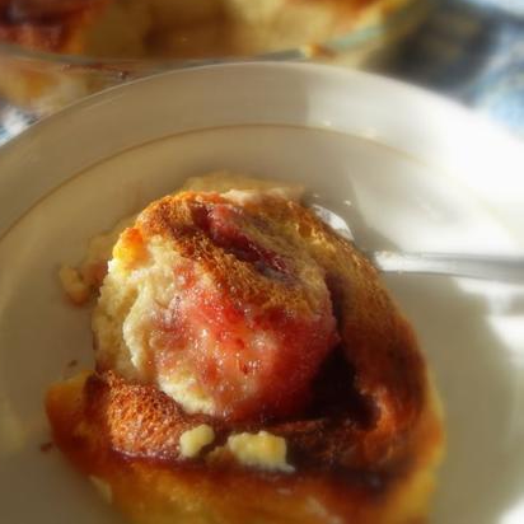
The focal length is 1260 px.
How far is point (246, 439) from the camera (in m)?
0.303
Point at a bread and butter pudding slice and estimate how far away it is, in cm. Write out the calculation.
Location: (248, 374)
Endpoints: (99, 298), (435, 466)
Size in pixels = sqrt((435 - 99)^2 + (466 - 298)^2) = 376 px
Physical size ≈ 9.5 cm
Depth = focal length * physical size / size in pixels = 1260 * 9.5 / 376 = 31.8 cm
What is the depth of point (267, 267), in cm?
33.6
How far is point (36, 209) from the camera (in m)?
0.357
